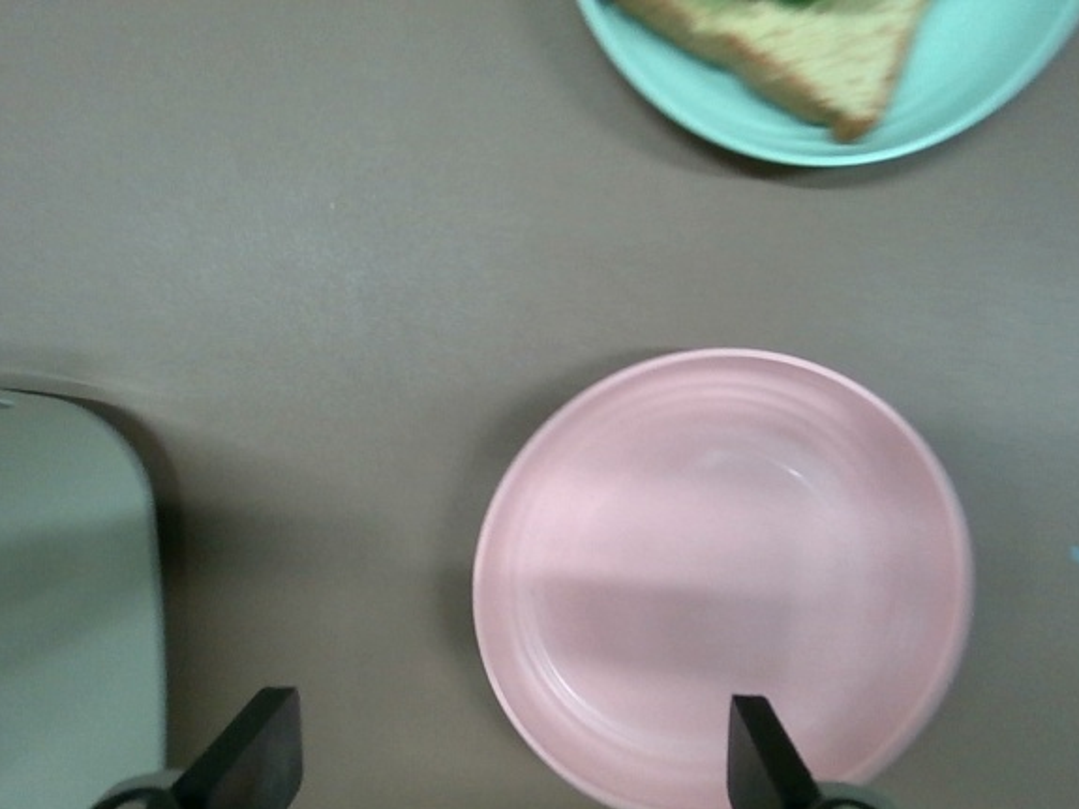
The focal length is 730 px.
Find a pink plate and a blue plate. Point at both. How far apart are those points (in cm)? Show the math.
Pink plate: at (725, 526), depth ≈ 31.1 cm
Blue plate: at (978, 51), depth ≈ 27.2 cm
Gap in the image plane ≈ 20.3 cm
Depth gap = 31.1 - 27.2 = 3.9 cm
Total distance = √(gap in the image plane² + depth gap²) = √(20.3² + 3.9²) = 20.7 cm
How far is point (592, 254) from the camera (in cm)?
29.5
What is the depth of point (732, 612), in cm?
31.7
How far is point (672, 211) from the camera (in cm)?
29.3
